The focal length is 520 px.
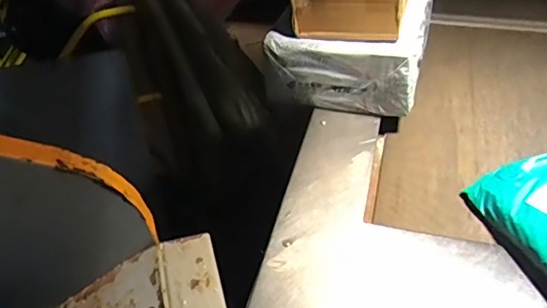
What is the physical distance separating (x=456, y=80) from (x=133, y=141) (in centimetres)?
107.9

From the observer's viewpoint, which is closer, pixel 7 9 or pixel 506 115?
pixel 506 115

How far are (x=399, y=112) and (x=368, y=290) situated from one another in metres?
0.313

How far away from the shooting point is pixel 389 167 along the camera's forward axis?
2.539 feet

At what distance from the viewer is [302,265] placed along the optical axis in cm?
61.4

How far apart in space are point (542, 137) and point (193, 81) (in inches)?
41.42

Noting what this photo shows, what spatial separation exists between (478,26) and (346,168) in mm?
534

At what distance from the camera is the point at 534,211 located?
63.1 centimetres

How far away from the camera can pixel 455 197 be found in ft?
2.456

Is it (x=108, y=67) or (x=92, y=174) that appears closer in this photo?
(x=92, y=174)

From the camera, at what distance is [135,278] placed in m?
0.684

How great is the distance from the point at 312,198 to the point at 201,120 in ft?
3.294

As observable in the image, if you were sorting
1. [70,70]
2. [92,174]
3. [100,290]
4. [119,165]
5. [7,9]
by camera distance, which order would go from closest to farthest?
[92,174], [100,290], [70,70], [119,165], [7,9]

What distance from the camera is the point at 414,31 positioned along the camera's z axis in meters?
0.789

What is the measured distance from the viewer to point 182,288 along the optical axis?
0.654 metres

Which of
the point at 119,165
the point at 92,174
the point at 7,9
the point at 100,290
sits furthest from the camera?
the point at 7,9

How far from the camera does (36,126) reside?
4.197 ft

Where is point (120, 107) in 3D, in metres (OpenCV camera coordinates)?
(-0.452, -0.138, 1.551)

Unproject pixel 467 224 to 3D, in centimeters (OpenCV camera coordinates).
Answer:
(25.9, 9.4, 70.4)

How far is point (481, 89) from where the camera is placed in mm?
905

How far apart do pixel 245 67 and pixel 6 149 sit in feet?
3.516

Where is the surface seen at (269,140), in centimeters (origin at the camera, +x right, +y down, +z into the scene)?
(-1.1, -4.1, 160.9)

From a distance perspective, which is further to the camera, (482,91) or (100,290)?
(482,91)
